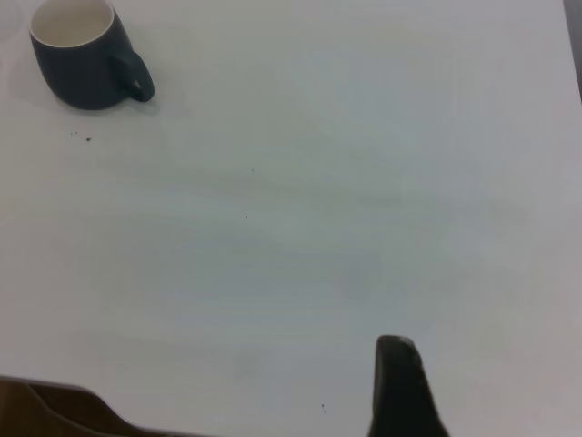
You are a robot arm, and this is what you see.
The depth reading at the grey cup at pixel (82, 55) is 0.516 m.
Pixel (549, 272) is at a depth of 0.502 m.
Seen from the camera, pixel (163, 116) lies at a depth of 0.585 m.
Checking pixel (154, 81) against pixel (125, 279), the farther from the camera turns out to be pixel (154, 81).
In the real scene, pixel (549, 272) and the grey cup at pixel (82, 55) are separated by 0.470 m, point to point.
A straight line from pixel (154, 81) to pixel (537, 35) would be 0.443 m long.
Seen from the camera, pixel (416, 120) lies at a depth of 0.586 m.
